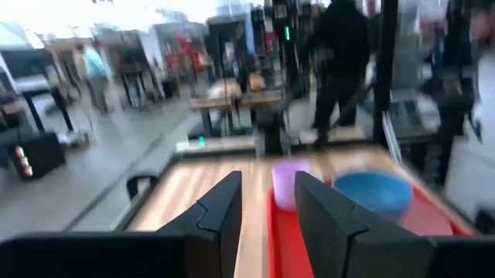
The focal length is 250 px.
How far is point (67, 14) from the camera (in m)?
4.626
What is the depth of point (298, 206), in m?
0.101
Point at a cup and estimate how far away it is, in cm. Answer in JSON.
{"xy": [288, 181], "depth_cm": 60.6}
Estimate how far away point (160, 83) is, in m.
5.521
